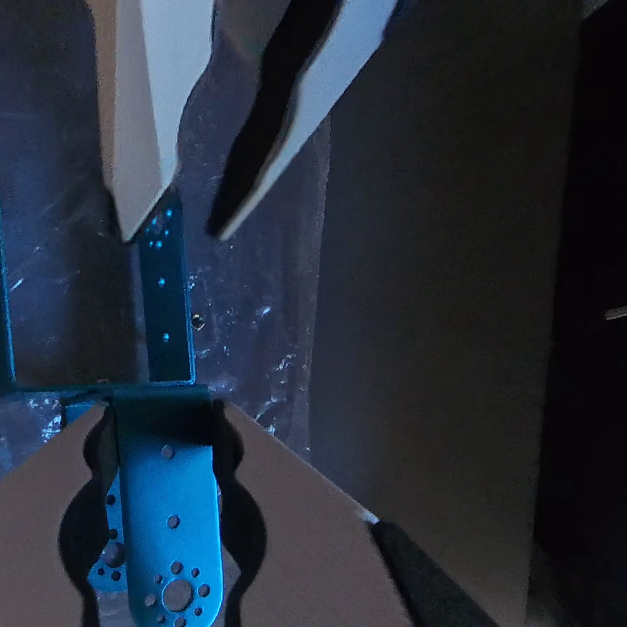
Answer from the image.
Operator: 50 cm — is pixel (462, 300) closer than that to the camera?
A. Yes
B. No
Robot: A
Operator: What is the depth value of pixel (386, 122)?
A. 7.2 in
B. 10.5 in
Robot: B
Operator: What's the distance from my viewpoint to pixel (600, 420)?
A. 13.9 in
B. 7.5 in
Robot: A
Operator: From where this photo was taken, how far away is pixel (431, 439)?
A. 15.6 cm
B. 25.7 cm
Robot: B
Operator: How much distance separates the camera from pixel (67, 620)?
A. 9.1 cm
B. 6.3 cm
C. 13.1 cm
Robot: B
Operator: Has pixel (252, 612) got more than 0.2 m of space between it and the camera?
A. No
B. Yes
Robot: A
